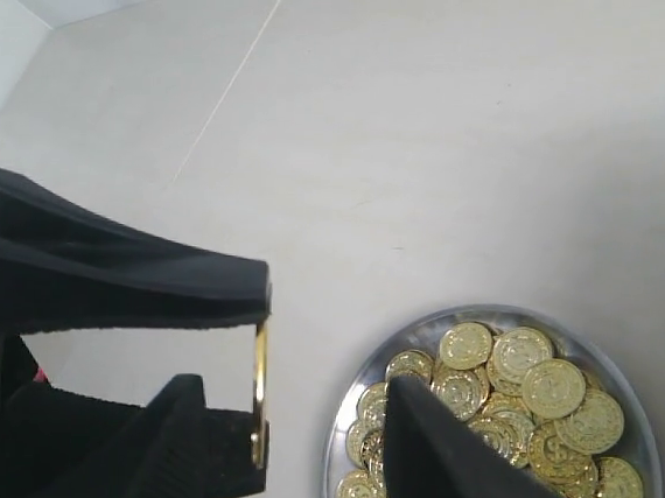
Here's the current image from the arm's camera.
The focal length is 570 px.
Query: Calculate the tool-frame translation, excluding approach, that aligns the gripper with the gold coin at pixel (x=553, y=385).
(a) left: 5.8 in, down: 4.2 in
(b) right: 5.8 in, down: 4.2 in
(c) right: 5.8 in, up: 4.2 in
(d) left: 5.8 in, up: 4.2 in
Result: (b)
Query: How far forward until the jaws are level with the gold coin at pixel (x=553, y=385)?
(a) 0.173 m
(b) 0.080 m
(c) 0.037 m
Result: (a)
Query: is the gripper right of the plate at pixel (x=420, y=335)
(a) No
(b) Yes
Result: (a)
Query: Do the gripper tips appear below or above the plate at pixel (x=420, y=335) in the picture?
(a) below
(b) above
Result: (a)
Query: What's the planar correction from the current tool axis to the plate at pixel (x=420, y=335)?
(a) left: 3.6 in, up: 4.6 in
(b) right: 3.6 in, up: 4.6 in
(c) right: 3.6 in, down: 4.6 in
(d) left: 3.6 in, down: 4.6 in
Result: (c)
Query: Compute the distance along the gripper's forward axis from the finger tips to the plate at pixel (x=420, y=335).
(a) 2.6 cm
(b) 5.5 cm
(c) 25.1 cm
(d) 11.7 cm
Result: (c)
